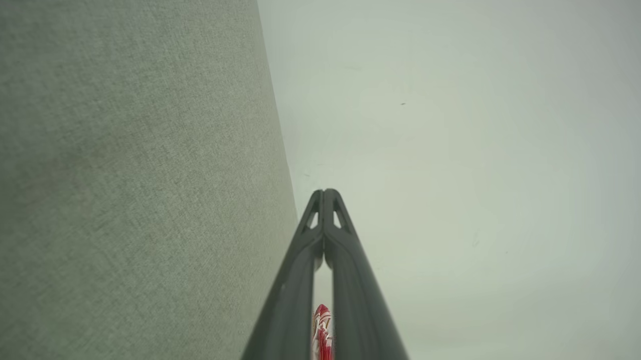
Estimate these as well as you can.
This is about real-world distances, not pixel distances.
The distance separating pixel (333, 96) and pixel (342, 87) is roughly 2.1cm.
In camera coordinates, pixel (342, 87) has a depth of 43.1cm.
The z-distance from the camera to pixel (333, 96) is 44.1cm.
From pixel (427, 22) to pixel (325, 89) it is 20.8cm.
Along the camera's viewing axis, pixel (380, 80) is 41.9cm out.
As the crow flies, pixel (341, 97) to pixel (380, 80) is 7.4cm.
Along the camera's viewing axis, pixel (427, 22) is 40.7cm out.
